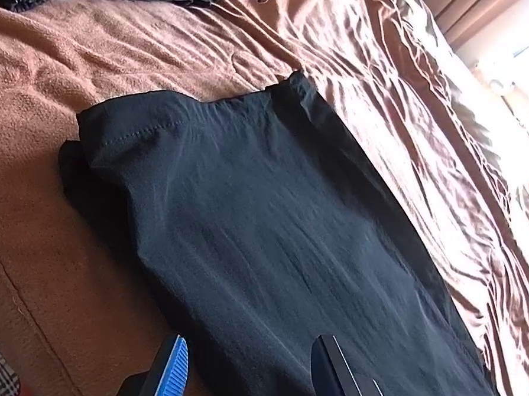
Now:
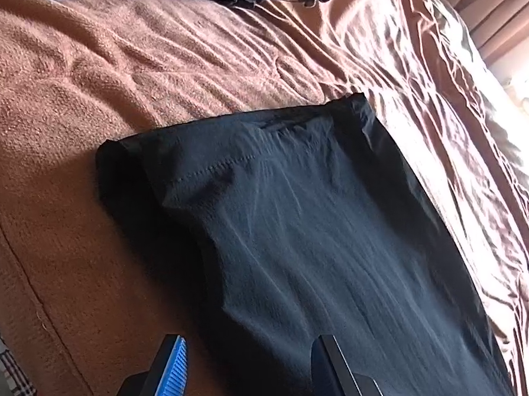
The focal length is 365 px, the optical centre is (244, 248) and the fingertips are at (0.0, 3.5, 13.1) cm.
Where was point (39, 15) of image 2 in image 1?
[4, 29]
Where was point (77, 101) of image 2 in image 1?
[42, 106]
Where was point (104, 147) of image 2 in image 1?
[65, 147]
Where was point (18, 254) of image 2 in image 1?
out of view
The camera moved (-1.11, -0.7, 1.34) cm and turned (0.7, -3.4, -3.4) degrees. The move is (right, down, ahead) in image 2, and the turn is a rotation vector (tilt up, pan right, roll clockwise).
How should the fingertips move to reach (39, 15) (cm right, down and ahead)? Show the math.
Match in image 1: (4, 29)
Lens distortion: too large to triangulate
Depth ≈ 14.0 cm
Right of the camera ≈ -10.8 cm
Down from the camera ≈ -12.3 cm
From the fingertips = (right, down, depth) - fingertips = (-10.8, -12.3, 14.0) - (0.0, 3.5, 13.1) = (-10.8, -15.8, 0.9) cm
Would closing now pinch that exact spot? no
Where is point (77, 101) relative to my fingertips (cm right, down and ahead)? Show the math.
Match in image 1: (42, 106)
Lens distortion: too large to triangulate
Depth ≈ 14.3 cm
Right of the camera ≈ -7.5 cm
Down from the camera ≈ -6.7 cm
From the fingertips = (right, down, depth) - fingertips = (-7.5, -6.7, 14.3) - (0.0, 3.5, 13.1) = (-7.5, -10.2, 1.2) cm
Would closing now pinch that exact spot? no
